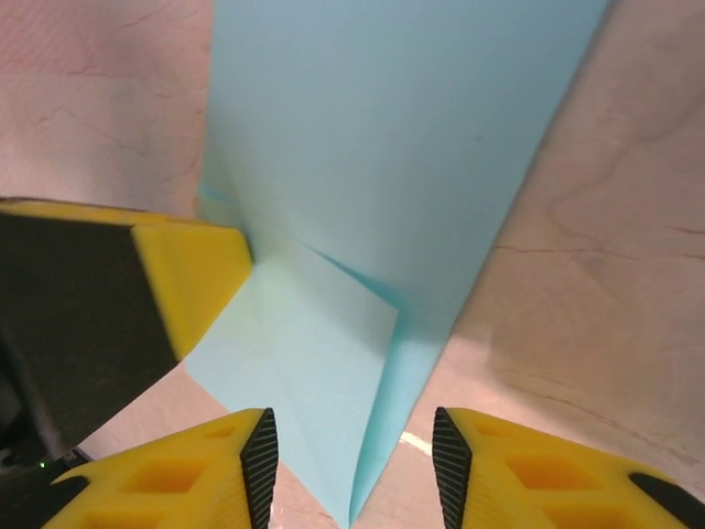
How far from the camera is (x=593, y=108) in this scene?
0.246ft

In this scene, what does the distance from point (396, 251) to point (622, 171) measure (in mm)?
50

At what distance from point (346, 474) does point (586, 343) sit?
0.094 metres

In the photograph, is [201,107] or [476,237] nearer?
[476,237]

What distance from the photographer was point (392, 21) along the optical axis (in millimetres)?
91

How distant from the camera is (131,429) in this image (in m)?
0.248

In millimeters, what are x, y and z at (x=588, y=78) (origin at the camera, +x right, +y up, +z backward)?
(42, 32, -74)

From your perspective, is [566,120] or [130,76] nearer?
[566,120]

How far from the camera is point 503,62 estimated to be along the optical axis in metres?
0.081

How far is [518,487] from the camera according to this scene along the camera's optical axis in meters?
0.059

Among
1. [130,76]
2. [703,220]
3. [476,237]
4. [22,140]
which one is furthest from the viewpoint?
[22,140]

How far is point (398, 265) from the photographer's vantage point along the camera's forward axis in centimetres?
10.8

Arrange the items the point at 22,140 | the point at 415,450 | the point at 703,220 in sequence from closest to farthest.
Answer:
the point at 703,220 < the point at 415,450 < the point at 22,140

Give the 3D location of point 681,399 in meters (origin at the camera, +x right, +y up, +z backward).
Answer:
(0.063, -0.025, -0.080)

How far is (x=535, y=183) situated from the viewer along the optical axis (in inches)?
3.30

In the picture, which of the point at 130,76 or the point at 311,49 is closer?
the point at 311,49

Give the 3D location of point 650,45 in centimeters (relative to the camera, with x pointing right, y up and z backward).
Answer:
(4.8, 3.5, -6.8)

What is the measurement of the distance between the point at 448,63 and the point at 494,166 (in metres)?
0.023

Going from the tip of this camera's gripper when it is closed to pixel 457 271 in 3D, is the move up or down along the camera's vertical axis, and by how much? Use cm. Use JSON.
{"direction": "up", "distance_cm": 3.4}

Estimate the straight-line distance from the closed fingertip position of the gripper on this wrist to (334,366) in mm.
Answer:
40

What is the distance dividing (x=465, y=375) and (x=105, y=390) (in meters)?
0.087

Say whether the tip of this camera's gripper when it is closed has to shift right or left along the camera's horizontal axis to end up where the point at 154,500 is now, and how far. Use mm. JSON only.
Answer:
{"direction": "left", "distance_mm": 27}

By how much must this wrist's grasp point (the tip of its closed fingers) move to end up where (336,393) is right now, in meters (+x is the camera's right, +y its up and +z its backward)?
(-0.005, -0.005, -0.043)

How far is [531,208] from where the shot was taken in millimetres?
86

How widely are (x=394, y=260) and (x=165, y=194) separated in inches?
3.77

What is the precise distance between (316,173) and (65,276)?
6.3 cm

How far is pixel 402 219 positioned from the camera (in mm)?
104
